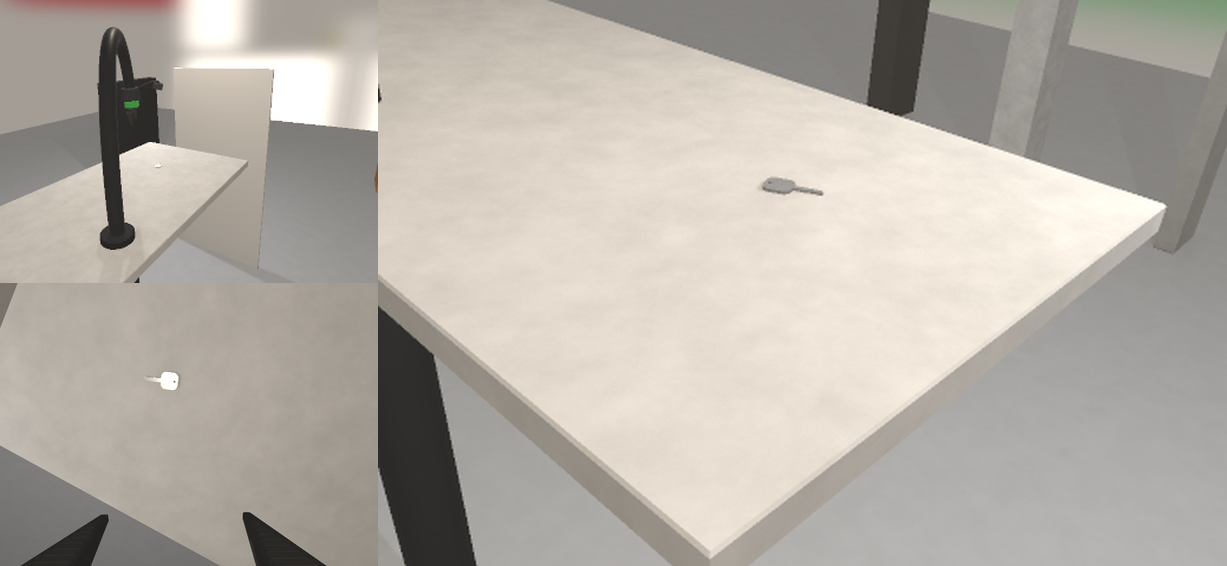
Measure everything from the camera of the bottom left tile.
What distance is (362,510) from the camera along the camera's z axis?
37.8cm

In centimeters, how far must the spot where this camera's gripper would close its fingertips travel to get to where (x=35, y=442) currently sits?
32.8

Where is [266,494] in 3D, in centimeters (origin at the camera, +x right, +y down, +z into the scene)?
(13.9, 12.6, 37.3)

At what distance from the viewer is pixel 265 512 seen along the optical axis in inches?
15.04

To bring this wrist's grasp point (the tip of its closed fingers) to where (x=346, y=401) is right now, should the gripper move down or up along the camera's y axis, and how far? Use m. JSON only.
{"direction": "up", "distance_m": 0.101}

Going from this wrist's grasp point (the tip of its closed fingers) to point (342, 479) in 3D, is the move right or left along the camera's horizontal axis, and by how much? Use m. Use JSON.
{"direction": "right", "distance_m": 0.279}

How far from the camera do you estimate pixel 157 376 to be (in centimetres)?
32.3

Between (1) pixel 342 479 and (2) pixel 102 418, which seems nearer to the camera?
(2) pixel 102 418

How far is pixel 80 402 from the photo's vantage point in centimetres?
33.5

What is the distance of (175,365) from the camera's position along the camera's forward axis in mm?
319

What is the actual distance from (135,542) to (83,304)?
1.486m

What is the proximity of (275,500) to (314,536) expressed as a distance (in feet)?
0.375

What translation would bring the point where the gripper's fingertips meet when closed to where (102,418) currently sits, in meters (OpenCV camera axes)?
(-0.133, -0.075, 0.195)

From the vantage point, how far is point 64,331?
30.9 cm

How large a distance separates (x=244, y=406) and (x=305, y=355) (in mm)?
117

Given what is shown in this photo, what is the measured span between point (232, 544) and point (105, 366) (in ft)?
1.295

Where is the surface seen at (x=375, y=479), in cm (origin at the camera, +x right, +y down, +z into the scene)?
(32.7, 9.6, 36.3)

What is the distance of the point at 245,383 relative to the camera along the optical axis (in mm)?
324

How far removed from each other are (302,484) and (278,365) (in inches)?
8.42

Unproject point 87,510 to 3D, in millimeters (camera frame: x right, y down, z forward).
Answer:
(-657, 557, 1346)

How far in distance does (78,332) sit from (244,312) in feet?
0.809

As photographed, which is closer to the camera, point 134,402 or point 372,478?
point 134,402

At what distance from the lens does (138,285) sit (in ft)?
0.959

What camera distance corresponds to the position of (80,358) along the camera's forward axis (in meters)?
0.318
